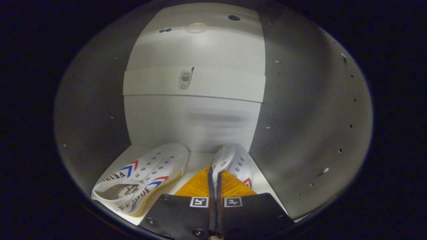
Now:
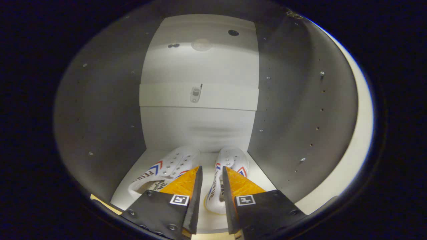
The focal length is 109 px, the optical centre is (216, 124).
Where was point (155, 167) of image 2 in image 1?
[128, 168]
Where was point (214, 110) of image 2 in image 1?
[208, 99]
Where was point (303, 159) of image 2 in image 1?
[325, 170]
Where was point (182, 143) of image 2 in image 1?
[170, 138]
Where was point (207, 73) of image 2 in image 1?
[201, 55]
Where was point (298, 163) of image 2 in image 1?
[317, 174]
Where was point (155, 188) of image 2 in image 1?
[128, 193]
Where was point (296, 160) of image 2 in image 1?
[315, 170]
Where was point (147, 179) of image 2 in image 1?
[117, 182]
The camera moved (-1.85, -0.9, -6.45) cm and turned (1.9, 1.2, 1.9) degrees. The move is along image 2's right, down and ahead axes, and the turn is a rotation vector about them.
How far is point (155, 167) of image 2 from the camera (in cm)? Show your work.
Match in image 1: (128, 168)
Lens distortion: too large to triangulate
Estimated depth ≈ 18.0 cm
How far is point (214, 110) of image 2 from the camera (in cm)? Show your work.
Match in image 1: (208, 99)
Lens distortion: small
Without the rotation = (208, 99) rotated by (-1.9, -1.2, -1.9) degrees = (205, 103)
Disparity in x = 205 - 214 = -9 px, too small to triangulate
Estimated depth ≈ 29.3 cm
